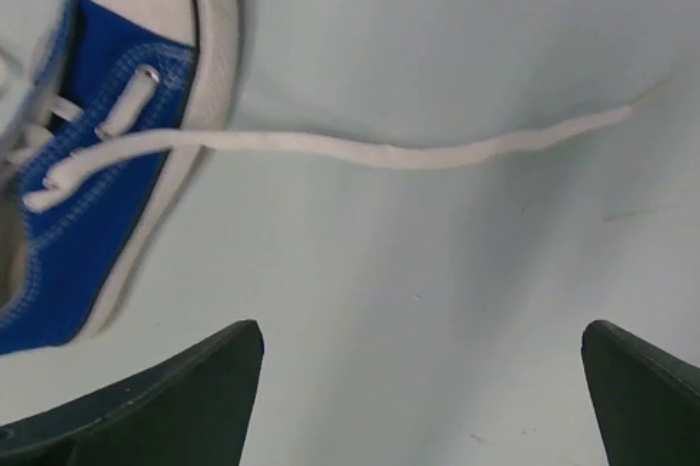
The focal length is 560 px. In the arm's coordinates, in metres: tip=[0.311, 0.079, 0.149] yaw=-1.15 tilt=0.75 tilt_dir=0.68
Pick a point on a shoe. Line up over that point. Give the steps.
Shoe: pixel (93, 162)
Going straight down, the gripper lands at: (487, 255)
Gap right in the image ~ -0.176 m
Gap up in the image ~ 0.047 m
Image right, in the arm's axes = (cos(yaw), sin(yaw)) = (cos(-1.15), sin(-1.15)) = (0.408, -0.913)
Image up, in the arm's axes = (-sin(yaw), cos(yaw)) = (0.913, 0.408)
Move = gap right * image right + gap up * image up = -0.176 * (0.408, -0.913) + 0.047 * (0.913, 0.408) = (-0.029, 0.180) m
Goal = tip + move = (0.311, 0.079) + (-0.029, 0.180) = (0.282, 0.259) m
Length of the move = sqrt((-0.029)**2 + 0.180**2) = 0.182 m
Lined up before moving (within 0.02 m)? 0.182 >= 0.02, so no
